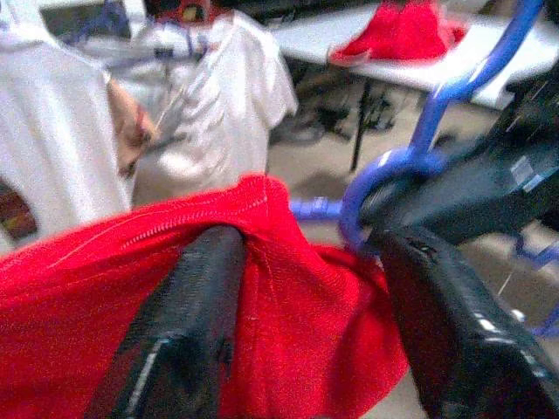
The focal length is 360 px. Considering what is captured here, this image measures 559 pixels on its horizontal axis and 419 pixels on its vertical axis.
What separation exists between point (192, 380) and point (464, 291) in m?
0.051

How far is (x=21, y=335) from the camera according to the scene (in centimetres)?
9.7

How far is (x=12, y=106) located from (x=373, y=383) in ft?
2.581

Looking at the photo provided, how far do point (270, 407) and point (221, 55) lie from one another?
0.854m

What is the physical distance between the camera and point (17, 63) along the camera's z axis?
0.599 meters

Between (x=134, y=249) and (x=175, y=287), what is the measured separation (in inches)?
1.33

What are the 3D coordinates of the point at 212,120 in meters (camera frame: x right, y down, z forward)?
(-0.156, -0.201, 0.784)

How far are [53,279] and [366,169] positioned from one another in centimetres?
9.5

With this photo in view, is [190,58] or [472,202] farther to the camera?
[190,58]

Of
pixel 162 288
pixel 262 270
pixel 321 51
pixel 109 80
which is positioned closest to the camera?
pixel 162 288

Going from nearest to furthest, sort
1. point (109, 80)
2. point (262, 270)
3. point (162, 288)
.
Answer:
1. point (162, 288)
2. point (262, 270)
3. point (109, 80)

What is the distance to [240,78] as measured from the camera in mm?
883

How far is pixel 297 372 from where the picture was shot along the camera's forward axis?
4.17 inches

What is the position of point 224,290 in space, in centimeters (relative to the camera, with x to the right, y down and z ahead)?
(-1.2, 1.6, 7.1)

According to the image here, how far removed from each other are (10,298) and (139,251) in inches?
1.33

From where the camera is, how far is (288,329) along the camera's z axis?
0.104 m

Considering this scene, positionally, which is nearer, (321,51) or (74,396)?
(74,396)

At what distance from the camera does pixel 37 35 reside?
57.4 centimetres

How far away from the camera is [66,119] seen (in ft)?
2.145

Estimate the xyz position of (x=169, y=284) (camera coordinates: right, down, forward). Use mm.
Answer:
(-22, 14, 68)

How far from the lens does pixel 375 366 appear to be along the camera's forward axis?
115mm

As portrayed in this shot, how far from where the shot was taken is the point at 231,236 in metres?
0.089

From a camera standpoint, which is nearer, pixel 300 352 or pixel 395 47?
pixel 300 352
